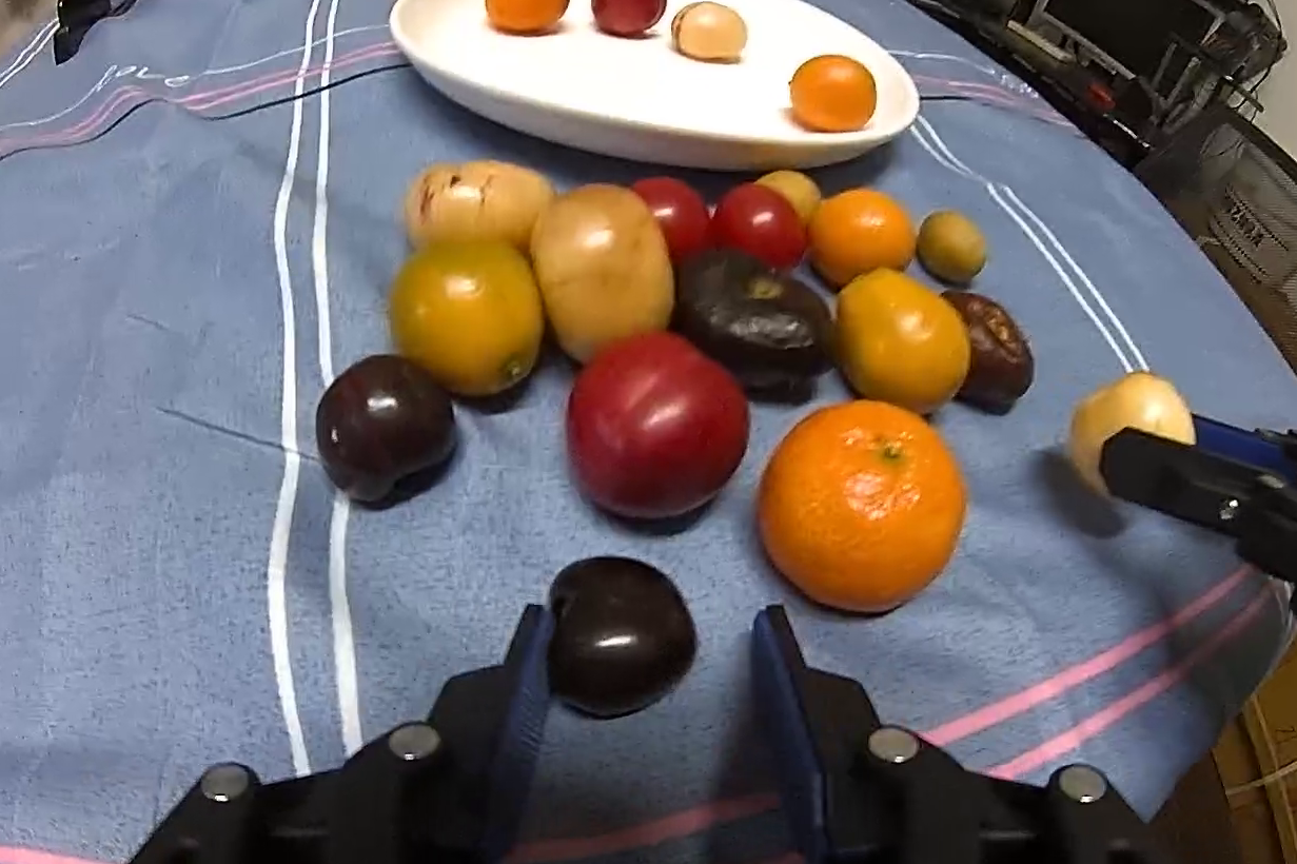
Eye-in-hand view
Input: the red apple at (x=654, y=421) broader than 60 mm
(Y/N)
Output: N
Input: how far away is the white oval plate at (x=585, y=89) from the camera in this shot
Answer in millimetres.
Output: That's 253 mm.
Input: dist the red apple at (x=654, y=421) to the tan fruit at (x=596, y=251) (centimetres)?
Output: Looks like 4.4 cm.
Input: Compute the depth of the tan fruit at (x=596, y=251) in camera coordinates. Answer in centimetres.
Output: Around 14.0 cm.
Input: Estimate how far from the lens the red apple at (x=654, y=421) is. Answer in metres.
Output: It's 0.125 m away.
